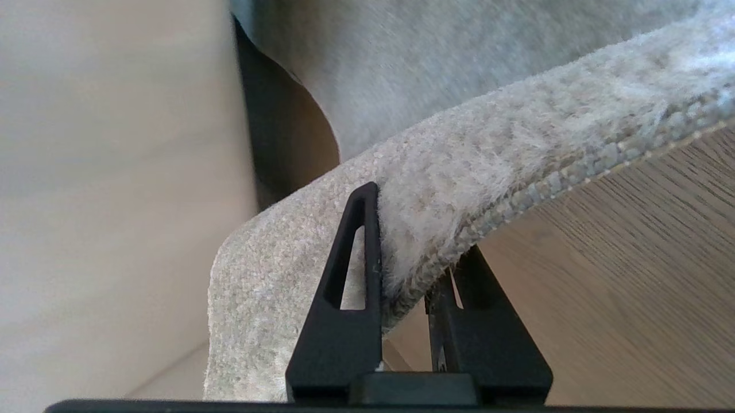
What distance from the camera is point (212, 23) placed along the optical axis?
0.260 meters

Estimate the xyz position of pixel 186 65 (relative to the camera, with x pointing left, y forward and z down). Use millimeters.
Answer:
(135, 268, -105)

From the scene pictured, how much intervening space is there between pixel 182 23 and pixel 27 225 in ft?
0.627

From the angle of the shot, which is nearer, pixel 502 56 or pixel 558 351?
pixel 502 56

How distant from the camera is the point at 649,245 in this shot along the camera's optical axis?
10.76 inches

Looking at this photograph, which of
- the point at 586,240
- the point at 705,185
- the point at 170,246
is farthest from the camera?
the point at 170,246

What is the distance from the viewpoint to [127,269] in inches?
14.94

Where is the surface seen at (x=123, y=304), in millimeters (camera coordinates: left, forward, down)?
(282, 417, 110)

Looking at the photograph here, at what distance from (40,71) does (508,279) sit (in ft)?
1.351

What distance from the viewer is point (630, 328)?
30.4 cm

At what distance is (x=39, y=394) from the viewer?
0.431m

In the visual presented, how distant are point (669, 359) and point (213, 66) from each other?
42.2 cm

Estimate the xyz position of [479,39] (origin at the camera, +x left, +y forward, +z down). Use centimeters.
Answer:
(-8.8, 29.5, -13.5)

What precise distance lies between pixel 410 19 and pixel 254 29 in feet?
1.080

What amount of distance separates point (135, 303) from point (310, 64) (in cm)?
37.4

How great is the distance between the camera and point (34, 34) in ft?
0.655

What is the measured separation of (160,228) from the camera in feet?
1.219

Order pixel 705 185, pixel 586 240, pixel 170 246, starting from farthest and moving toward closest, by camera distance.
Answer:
pixel 170 246 → pixel 586 240 → pixel 705 185

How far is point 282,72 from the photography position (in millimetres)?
569

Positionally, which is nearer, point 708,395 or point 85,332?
point 708,395

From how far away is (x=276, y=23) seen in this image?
0.511m

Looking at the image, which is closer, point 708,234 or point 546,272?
point 708,234

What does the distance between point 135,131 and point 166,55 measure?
0.065 metres
